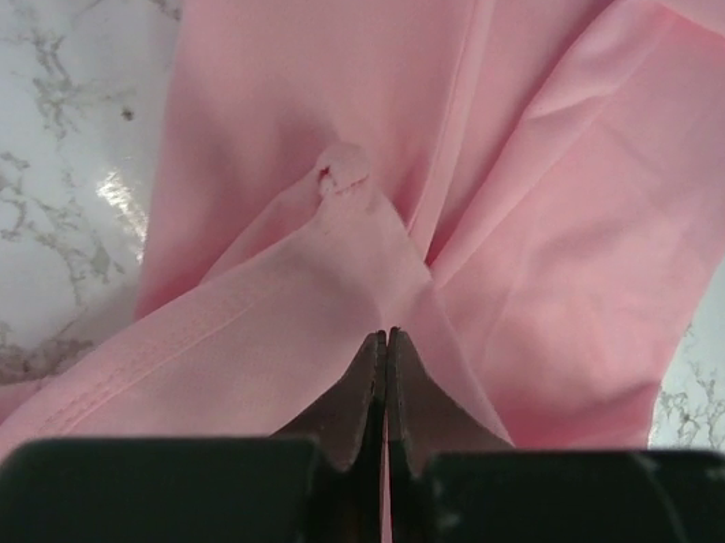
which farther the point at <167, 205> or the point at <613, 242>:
the point at <613, 242>
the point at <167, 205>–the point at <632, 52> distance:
6.0 inches
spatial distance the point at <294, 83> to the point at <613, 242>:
5.0 inches
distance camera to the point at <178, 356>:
6.3 inches
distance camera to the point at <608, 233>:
7.6 inches
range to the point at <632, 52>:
6.6 inches
